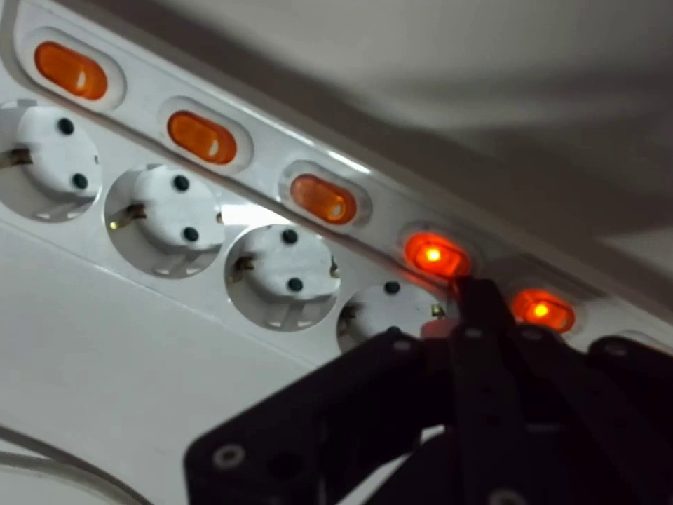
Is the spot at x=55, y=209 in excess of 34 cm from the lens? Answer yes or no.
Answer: No
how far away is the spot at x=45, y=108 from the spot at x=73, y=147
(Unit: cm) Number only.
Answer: 1.5
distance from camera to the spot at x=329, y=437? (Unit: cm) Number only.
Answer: 9.7
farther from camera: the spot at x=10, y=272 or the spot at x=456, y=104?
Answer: spot at x=10, y=272
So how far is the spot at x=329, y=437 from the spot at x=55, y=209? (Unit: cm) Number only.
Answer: 14.1
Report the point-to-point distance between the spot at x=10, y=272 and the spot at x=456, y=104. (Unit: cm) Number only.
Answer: 19.5
